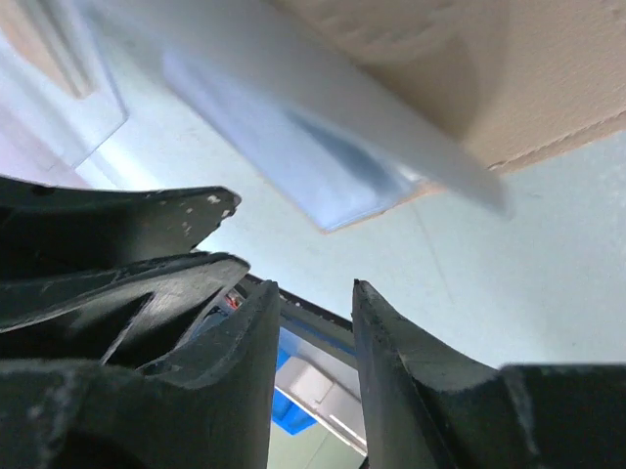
Pixel (305, 315) — depth? A rough figure will do.

419 mm

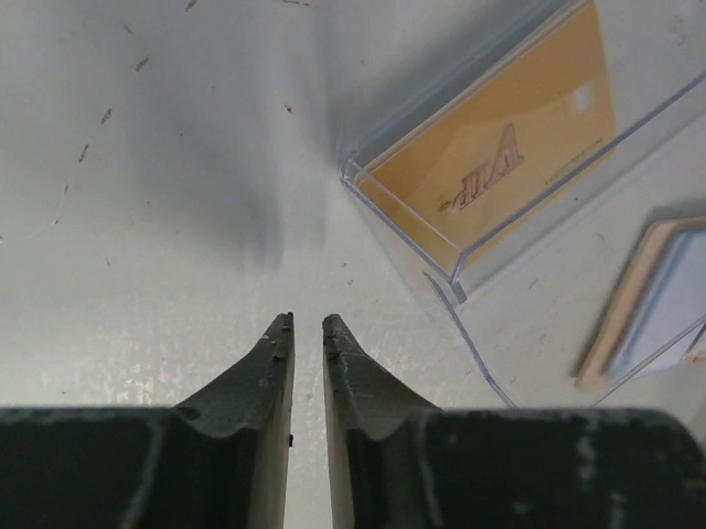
Pixel (702, 506) — depth? A rough figure will do.

32 mm

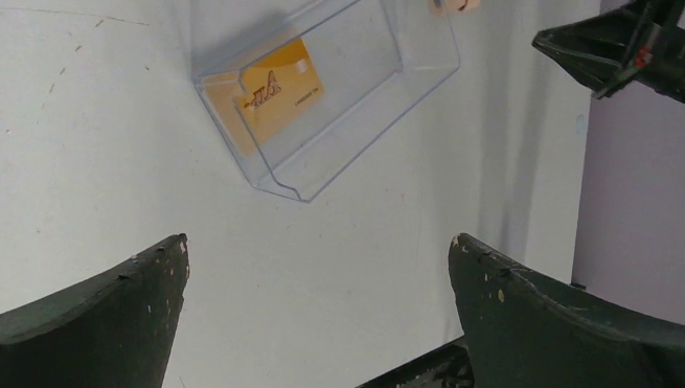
Pixel (431, 158) — depth? A rough figure will do.

474 mm

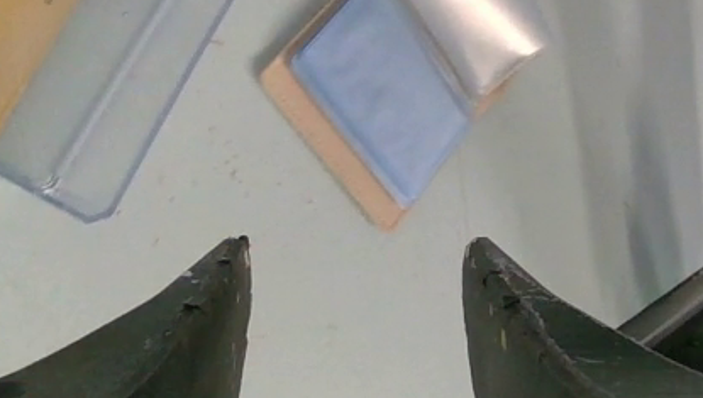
Pixel (475, 170) — depth? A rough figure will do.

400 mm

